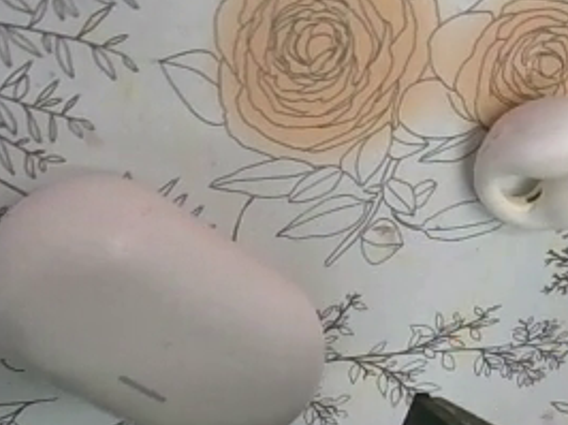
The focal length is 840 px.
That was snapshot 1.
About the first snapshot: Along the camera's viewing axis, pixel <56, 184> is 5.5 inches out.
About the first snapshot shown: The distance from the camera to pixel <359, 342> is 7.1 inches.
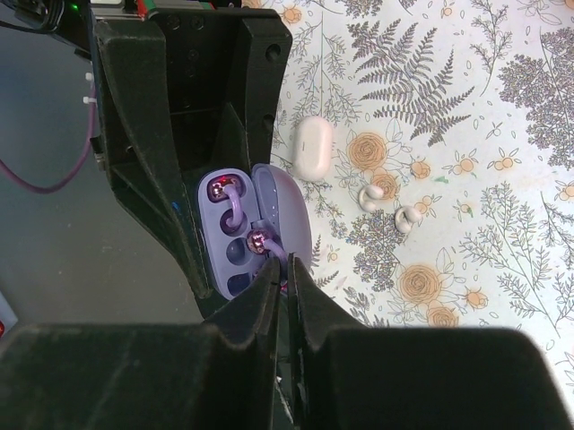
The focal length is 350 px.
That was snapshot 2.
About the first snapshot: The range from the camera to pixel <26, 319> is 5.3 inches.
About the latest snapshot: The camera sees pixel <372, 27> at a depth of 14.5 inches.
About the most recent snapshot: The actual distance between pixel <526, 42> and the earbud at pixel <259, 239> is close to 13.8 inches.
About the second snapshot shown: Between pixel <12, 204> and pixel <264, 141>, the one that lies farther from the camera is pixel <12, 204>.
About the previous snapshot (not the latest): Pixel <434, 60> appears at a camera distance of 6.3 inches.
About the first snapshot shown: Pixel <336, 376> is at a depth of 7.2 inches.
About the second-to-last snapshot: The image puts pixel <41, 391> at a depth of 6.5 inches.
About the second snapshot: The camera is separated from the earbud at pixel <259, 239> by 6.2 inches.
